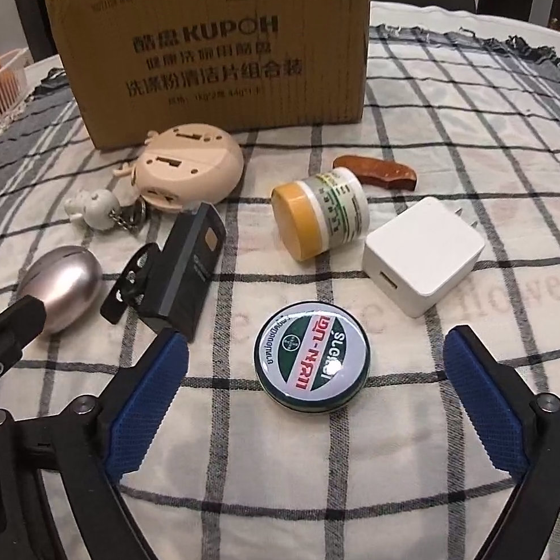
What's the actual width across the round tin?
5 cm
I'd like the distance from the camera to the round tin.
13 cm
